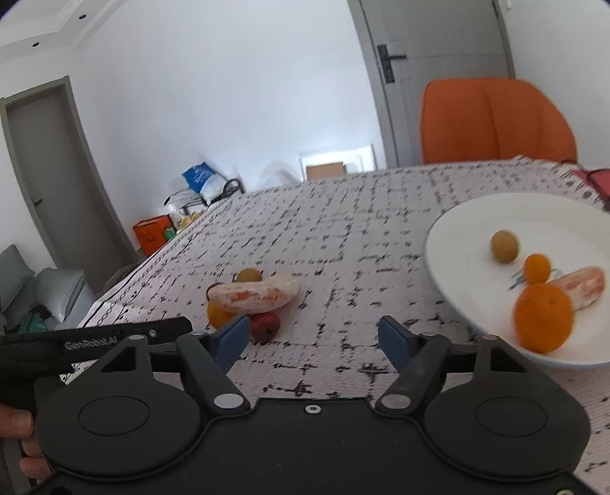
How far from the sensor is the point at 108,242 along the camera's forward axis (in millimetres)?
2199

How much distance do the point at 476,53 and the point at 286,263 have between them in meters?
1.667

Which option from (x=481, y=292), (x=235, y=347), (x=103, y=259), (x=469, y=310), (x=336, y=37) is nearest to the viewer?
(x=235, y=347)

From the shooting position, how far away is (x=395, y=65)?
128.6 cm

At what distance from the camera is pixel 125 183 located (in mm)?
2191

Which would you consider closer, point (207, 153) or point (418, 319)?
point (418, 319)

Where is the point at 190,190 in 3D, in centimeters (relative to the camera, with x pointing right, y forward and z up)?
(-87.6, 187.5, 43.9)

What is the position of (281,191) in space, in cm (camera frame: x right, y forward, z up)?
(-5.9, 52.3, 11.3)

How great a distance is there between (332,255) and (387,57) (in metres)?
1.513

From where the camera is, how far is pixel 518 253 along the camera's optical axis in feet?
0.625

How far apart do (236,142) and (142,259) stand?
1.505 meters

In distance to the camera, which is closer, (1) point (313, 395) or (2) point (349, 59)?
(1) point (313, 395)

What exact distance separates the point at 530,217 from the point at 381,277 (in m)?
0.161

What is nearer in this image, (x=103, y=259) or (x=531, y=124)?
(x=531, y=124)

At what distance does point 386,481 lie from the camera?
34 millimetres

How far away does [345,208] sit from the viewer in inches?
14.60

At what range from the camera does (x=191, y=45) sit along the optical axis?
1.436m

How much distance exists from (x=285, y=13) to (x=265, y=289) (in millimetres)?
1772

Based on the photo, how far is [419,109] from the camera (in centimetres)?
138.9

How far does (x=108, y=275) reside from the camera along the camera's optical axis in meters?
2.194

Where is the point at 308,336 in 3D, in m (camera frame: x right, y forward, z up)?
(-0.004, 0.204, -0.063)

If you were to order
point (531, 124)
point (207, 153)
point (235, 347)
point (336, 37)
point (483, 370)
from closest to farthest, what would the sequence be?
point (483, 370) < point (235, 347) < point (531, 124) < point (336, 37) < point (207, 153)

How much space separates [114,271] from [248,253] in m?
2.683
